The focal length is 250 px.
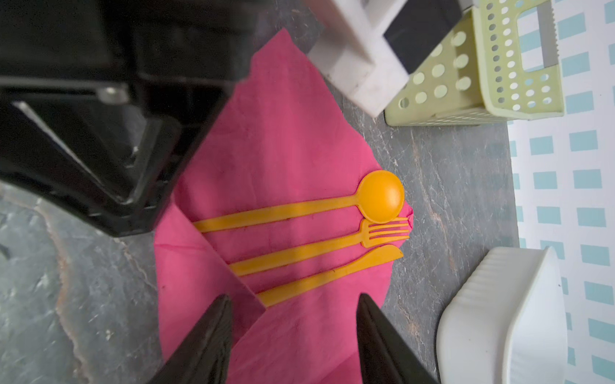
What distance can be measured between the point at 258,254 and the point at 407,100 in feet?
0.558

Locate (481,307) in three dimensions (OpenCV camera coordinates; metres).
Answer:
(0.177, 0.109, 0.272)

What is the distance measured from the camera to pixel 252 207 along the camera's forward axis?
5.72 inches

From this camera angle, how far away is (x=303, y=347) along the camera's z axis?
0.549 ft

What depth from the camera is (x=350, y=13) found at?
0.206 ft

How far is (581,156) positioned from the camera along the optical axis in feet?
1.452

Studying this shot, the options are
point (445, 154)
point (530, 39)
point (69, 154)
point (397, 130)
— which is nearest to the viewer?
point (69, 154)

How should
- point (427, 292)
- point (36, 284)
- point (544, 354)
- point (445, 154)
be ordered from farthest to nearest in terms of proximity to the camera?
point (544, 354) → point (445, 154) → point (427, 292) → point (36, 284)

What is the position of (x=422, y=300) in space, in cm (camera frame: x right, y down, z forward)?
(11.8, 10.4, 26.9)

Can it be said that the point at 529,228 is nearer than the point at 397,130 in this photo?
No

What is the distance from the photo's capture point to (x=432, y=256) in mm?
285

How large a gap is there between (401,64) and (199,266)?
0.393ft

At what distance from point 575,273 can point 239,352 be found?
2.018 feet

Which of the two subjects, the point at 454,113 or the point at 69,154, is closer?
the point at 69,154

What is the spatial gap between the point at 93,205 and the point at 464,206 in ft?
1.264

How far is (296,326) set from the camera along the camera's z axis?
16.4 cm

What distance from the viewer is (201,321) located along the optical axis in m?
0.080

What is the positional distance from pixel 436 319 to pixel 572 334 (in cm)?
41.3

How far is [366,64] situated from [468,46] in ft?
0.440

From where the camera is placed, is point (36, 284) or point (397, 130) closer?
point (36, 284)

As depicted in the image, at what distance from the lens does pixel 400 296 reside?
24.5 cm

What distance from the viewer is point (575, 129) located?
442 mm

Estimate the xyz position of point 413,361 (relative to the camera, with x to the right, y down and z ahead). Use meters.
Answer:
(0.027, 0.040, 0.067)
